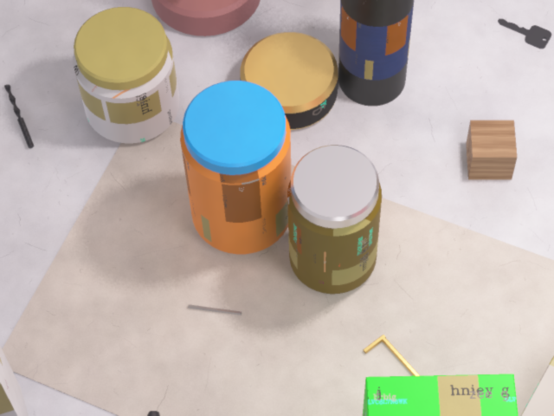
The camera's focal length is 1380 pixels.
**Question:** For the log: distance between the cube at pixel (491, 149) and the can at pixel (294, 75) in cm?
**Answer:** 18.0 centimetres

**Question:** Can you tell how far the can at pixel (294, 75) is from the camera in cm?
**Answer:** 119.0 centimetres

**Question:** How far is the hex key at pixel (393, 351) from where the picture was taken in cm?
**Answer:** 109.5 centimetres

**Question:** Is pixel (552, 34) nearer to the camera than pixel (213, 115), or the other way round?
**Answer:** Pixel (213, 115)

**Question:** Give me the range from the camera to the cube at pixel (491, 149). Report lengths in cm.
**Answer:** 114.7 centimetres

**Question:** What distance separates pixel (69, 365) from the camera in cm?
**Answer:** 109.9 centimetres

